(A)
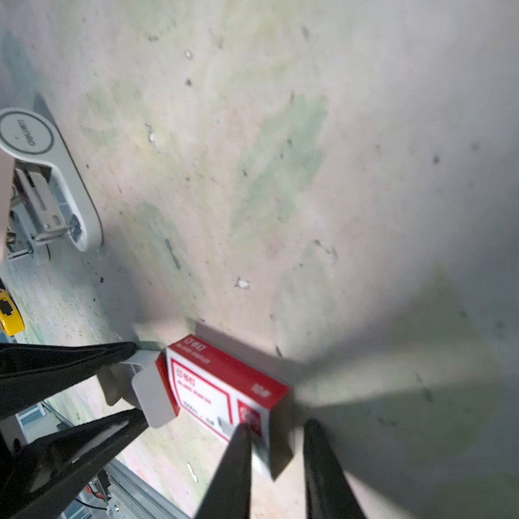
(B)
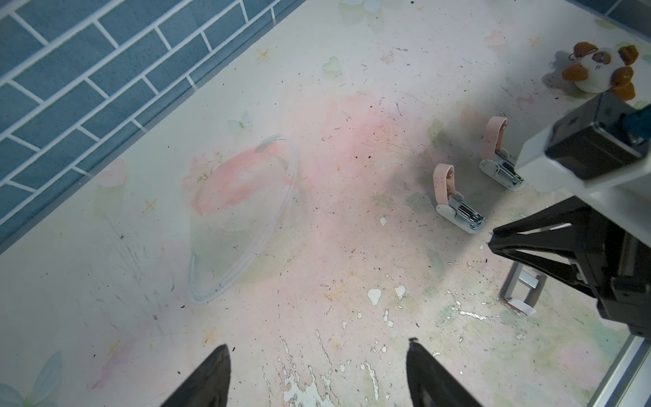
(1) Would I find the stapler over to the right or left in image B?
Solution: right
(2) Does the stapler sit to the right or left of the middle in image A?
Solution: left
